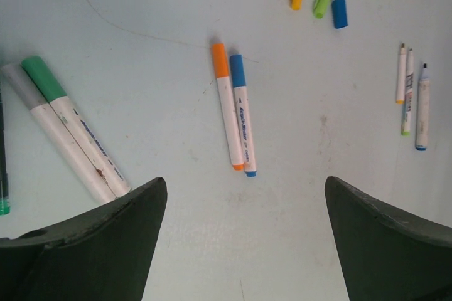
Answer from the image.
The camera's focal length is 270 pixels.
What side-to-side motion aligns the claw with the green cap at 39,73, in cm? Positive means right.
-14.2
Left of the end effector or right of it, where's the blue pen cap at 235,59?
left
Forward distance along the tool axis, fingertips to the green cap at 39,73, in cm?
7.8
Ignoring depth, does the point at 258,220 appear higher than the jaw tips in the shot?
no
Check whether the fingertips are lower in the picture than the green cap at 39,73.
yes
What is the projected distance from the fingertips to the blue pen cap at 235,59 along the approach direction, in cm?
15.2
